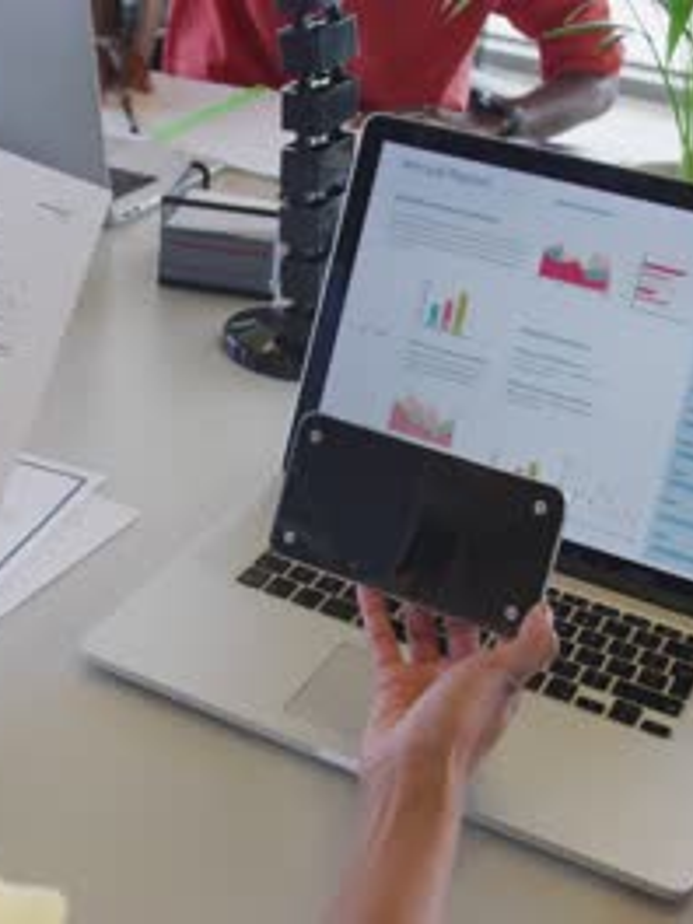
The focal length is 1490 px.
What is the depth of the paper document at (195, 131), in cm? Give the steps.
Edge pixels: (104, 107), (281, 151)
Actual span ≈ 21.9 cm
Span in the image = √((281 − 104)² + (151 − 107)²) = 182 px
Distance = focal length × actual span / span in the image = 1490 × 21.9 / 182 = 179.3 cm
